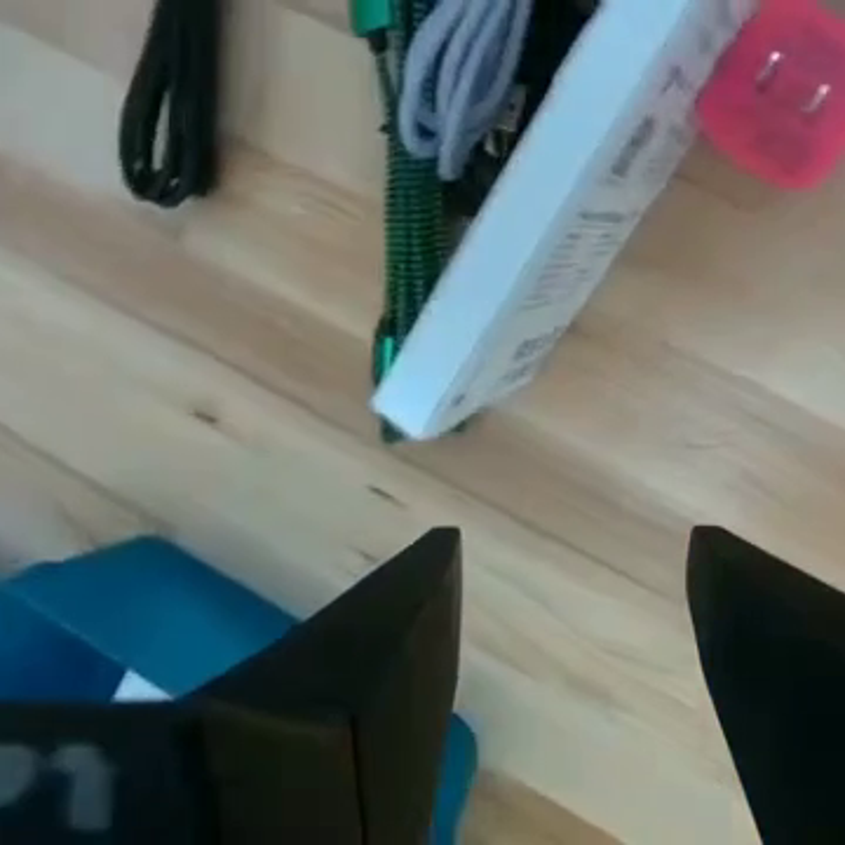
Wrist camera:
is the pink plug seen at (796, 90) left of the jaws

no

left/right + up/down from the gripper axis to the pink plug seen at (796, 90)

right by 53 mm, up by 69 mm

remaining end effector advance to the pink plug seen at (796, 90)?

89 mm

